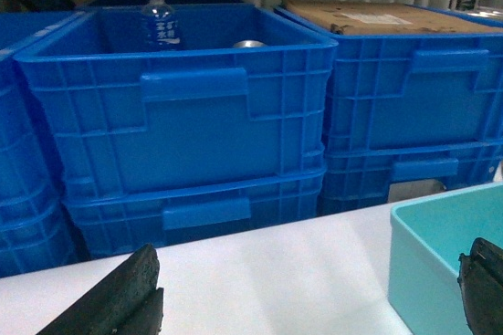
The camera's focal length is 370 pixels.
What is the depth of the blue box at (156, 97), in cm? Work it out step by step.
True size ≈ 29.1 cm
Opposite edges: (45, 111), (327, 77)
Size in the image = √((327 - 45)² + (111 - 77)²) = 284 px
Distance = focal length × true size / size in the image = 370 × 29.1 / 284 = 37.9 cm
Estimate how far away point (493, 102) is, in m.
0.528
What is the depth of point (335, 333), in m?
0.327
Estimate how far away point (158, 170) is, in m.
0.414
